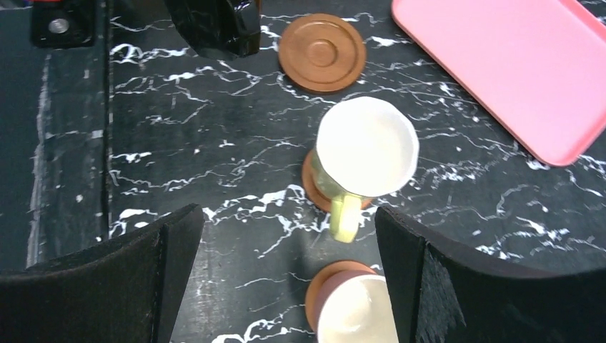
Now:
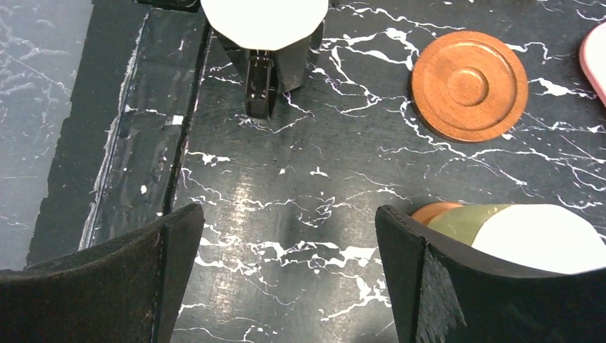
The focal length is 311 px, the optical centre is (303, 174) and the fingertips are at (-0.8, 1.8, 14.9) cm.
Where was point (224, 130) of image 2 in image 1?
[140, 131]
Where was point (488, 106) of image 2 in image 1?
[340, 63]
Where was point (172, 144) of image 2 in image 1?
[97, 155]
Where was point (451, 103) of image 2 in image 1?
[314, 67]
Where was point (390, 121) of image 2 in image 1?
[272, 91]
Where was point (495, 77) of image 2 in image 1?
[340, 42]
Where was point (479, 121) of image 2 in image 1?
[337, 75]
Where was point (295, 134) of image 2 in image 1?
[200, 120]
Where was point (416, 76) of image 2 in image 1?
[282, 54]
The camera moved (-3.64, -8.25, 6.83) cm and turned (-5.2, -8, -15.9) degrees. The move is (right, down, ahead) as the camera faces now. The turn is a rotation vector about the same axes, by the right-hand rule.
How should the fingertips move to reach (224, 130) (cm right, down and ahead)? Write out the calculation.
In image 1: (140, 131)
Lens distortion: small
Corrected for the turn = (140, 131) rotated by (5.2, 8, 15.9) degrees = (209, 69)
Disparity in y = 69 - 130 = -61 px
Pixels from centre = 69 - 174 = -105 px
Depth = (focal length · move down - pixels from centre · move ahead) / disparity = (311 · (-8.25) - (-105) · 6.83) / (-61) = (-2565.75 - (-717.15)) / (-61) = -1848.6 / (-61) = 30.3 cm
Right of the camera = (x - centre x) · depth / focal length = (224 - 303) · 30.3 / 311 = -7.7 cm
Down from the camera = (y - centre y) · depth / focal length = (130 - 174) · 30.3 / 311 = -4.3 cm
From the fingertips = (right, down, depth) - fingertips = (-7.7, -4.3, 30.3) - (-0.8, 1.8, 14.9) = (-6.9, -6.1, 15.4) cm
Would closing now pinch that exact spot? no
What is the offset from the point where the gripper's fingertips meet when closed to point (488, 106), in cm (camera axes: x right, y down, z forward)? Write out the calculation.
In image 1: (340, 63)
Lens distortion: small
Corrected for the turn = (340, 63) rotated by (5.2, 8, 15.9) degrees = (422, 48)
Disparity in x = 422 - 488 = -66 px
Pixels from centre = 422 - 303 = 119 px
Depth = (focal length · move right - pixels from centre · move ahead) / disparity = (311 · (-3.64) - 119 · 6.83) / (-66) = (-1132.04 - 812.77) / (-66) = -1944.81 / (-66) = 29.5 cm
Right of the camera ≈ 17.8 cm
Down from the camera ≈ -6.5 cm
From the fingertips = (right, down, depth) - fingertips = (17.8, -6.5, 29.5) - (-0.8, 1.8, 14.9) = (18.6, -8.3, 14.6) cm
Would closing now pinch that exact spot? no
